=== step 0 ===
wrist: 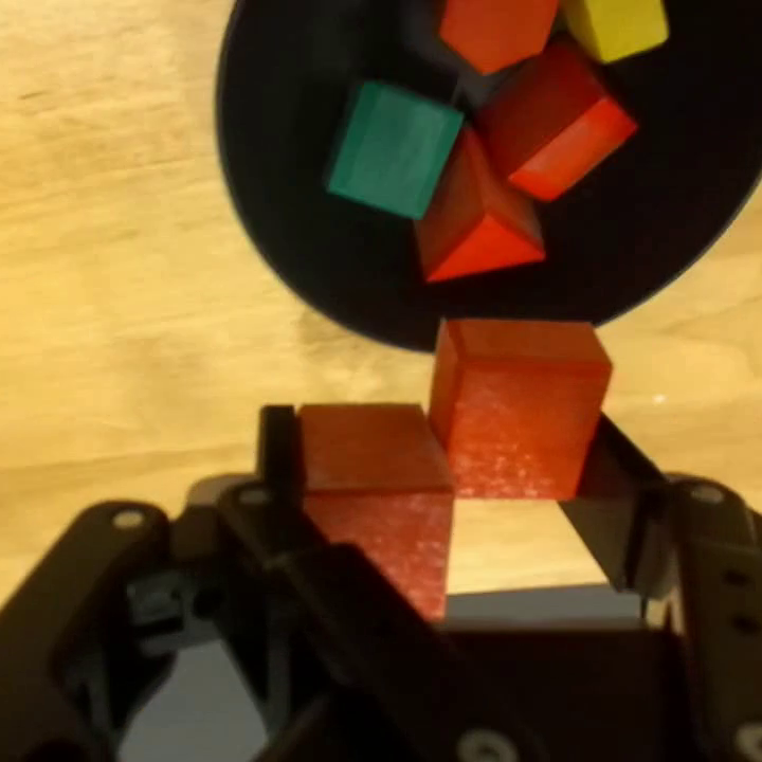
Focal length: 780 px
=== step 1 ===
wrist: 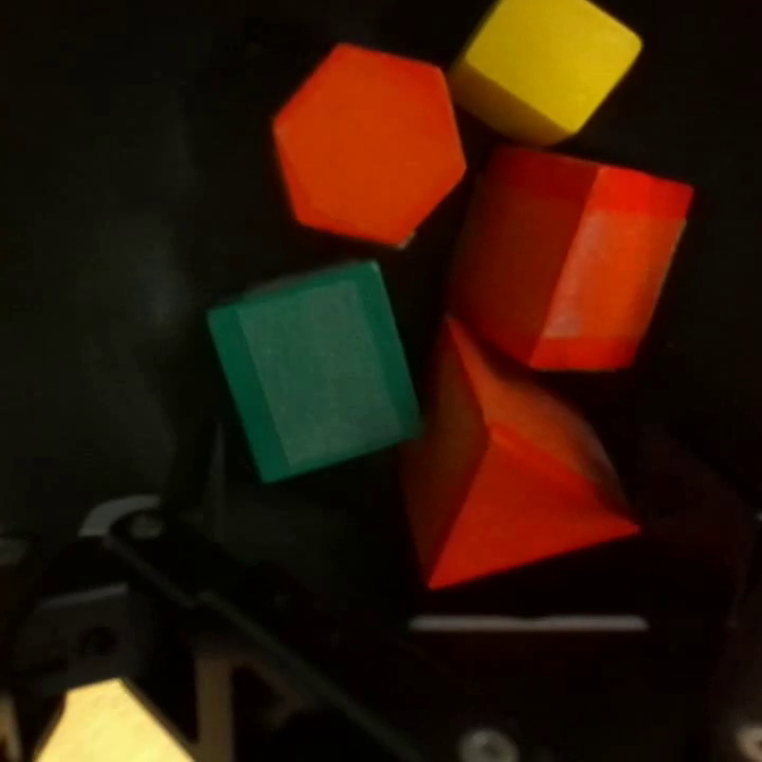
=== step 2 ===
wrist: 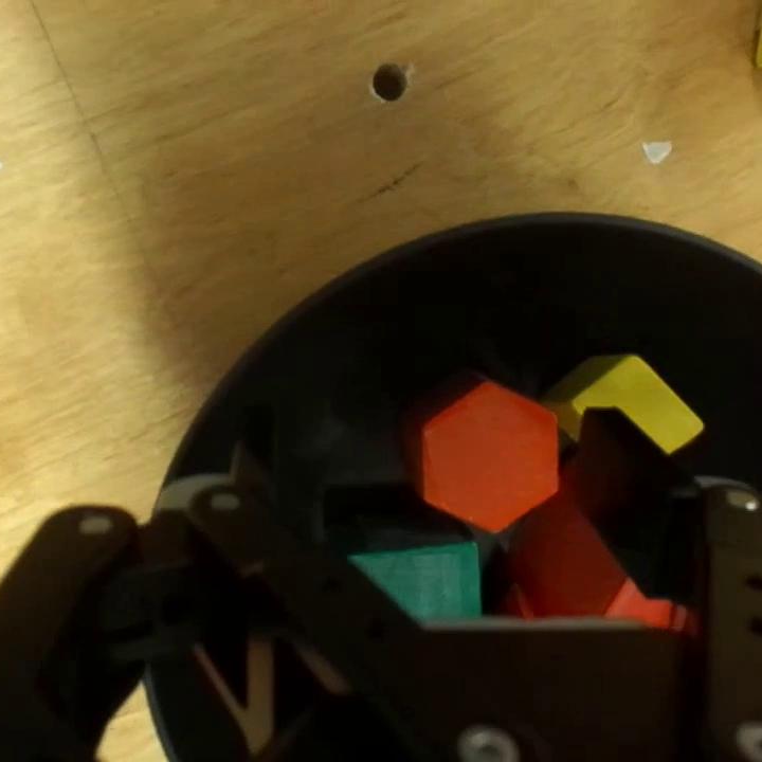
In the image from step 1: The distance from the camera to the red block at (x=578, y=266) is 0.146 m.
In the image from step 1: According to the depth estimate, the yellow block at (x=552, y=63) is 0.150 m from the camera.
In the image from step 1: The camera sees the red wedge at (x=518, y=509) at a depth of 0.147 m.
